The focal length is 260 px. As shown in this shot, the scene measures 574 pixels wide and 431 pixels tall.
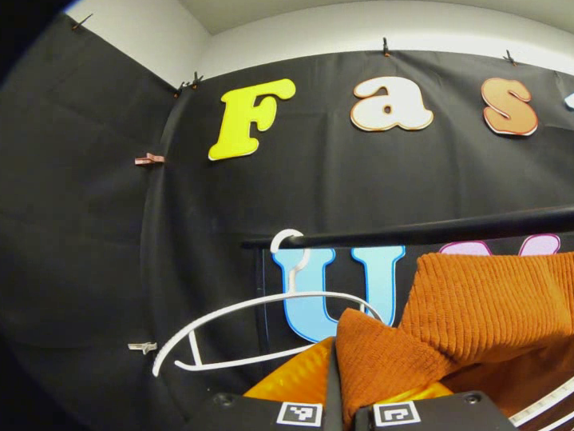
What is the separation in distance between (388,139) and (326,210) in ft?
0.88

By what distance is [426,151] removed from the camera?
21.83 inches

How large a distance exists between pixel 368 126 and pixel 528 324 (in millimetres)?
671

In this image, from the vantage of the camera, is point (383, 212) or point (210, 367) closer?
point (210, 367)

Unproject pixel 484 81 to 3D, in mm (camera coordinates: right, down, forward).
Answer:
(582, -497, 512)

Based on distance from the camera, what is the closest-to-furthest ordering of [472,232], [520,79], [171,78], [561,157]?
[472,232], [561,157], [520,79], [171,78]

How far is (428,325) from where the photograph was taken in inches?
3.67

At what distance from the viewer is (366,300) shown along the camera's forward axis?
1.710 ft

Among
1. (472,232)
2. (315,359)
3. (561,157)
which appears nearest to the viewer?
(315,359)

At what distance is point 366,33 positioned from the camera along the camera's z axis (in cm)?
78.9

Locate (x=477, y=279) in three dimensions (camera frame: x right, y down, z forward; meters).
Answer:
(0.095, 0.038, 0.100)

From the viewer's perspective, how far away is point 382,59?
68.4 cm

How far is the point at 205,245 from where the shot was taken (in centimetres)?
74.2

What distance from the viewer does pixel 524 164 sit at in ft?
1.41

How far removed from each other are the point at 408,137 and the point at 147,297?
1008mm

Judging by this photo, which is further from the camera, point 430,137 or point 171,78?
point 171,78

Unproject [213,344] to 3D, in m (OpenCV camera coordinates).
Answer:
(-0.251, 0.439, 0.679)

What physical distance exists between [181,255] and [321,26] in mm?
1257

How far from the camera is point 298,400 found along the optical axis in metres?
0.08

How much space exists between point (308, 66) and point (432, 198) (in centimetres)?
68.9

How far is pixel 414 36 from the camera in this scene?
69.1 centimetres

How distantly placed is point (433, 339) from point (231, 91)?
41.27 inches

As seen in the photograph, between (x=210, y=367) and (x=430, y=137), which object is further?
(x=430, y=137)
